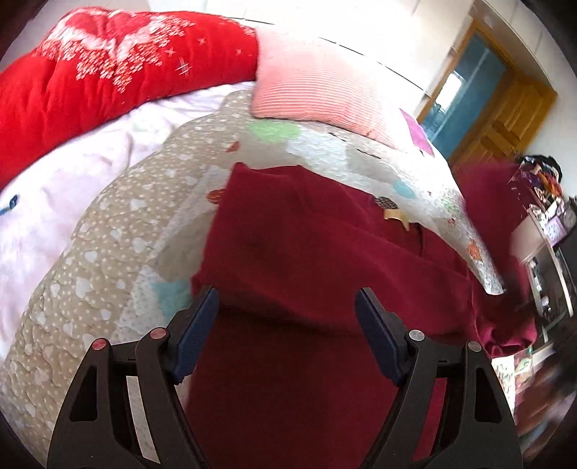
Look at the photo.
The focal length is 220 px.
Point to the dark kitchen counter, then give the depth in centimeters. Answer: I can't find the dark kitchen counter in this picture.
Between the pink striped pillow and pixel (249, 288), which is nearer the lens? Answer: Pixel (249, 288) is in front.
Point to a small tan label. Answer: (395, 215)
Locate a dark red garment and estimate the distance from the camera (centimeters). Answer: (310, 253), 20.0 cm
